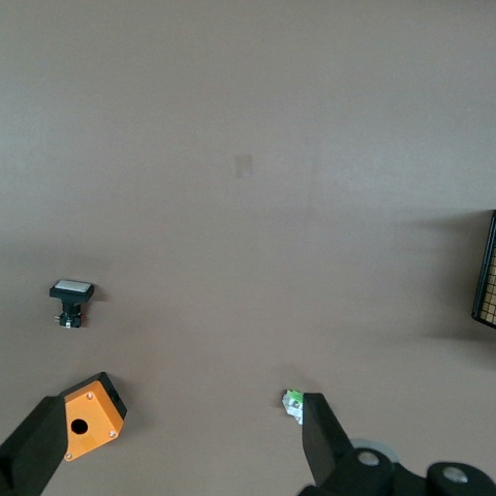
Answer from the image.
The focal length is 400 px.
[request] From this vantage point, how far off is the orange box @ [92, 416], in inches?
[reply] 19.7
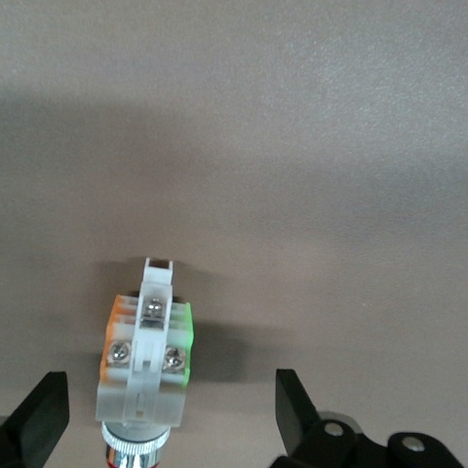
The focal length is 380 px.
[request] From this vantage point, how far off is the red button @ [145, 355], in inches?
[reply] 4.8
